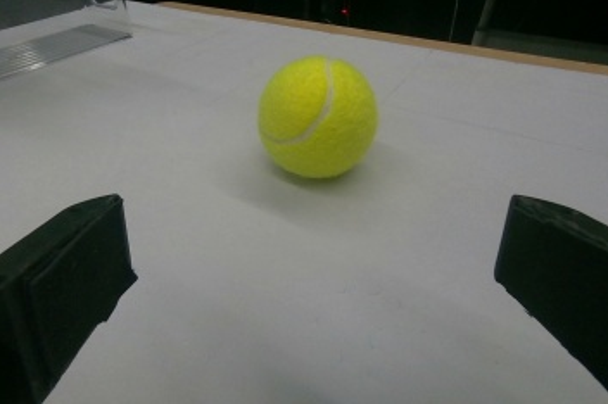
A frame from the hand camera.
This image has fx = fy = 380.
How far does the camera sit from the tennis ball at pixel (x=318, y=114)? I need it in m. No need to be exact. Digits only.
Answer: 0.18
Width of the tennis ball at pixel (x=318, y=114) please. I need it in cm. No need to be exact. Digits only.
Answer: 6
